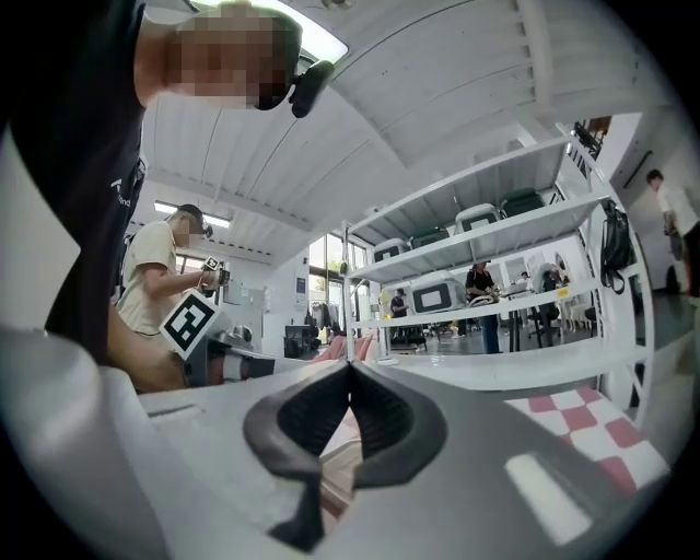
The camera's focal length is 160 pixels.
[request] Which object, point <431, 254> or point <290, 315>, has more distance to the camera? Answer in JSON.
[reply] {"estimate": "point <290, 315>"}
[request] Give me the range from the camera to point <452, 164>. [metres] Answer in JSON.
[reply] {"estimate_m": 1.66}
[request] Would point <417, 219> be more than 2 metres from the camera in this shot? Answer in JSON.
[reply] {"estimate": false}
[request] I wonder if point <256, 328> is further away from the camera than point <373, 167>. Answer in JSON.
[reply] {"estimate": true}
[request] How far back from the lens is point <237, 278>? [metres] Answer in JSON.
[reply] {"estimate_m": 3.82}
